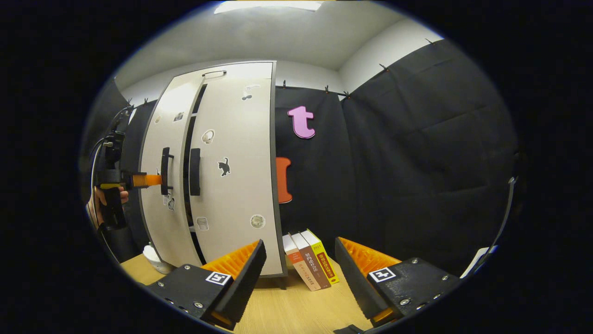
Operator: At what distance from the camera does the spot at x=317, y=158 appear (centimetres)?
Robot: 96.9cm
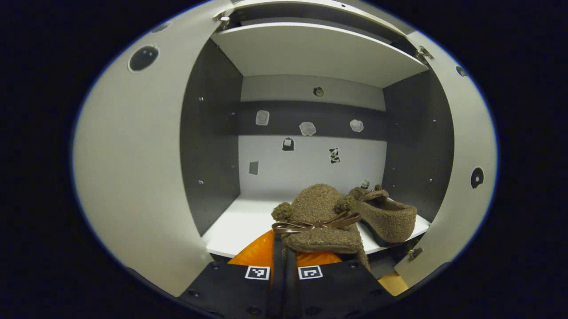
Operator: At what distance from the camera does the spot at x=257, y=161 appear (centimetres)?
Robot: 44.5cm
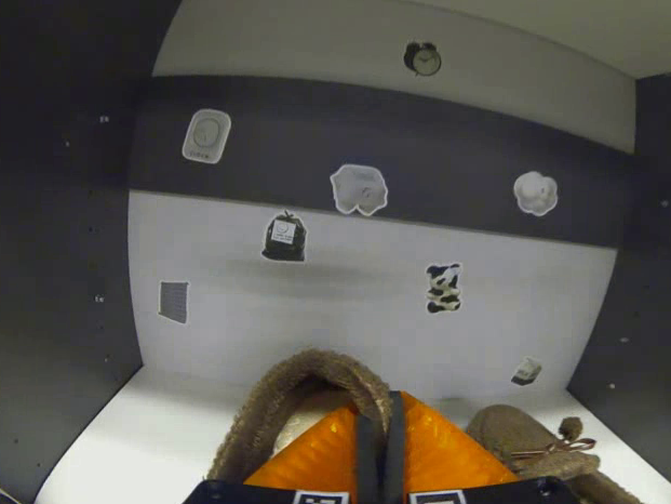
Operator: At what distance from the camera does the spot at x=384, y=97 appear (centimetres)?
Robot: 25.9cm
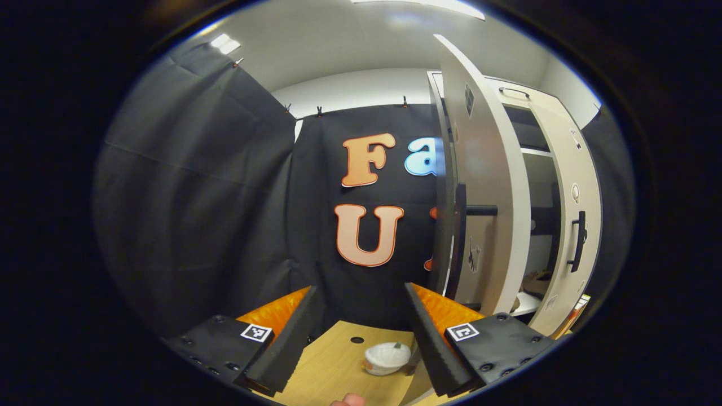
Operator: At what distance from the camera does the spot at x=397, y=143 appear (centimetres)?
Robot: 82.8cm
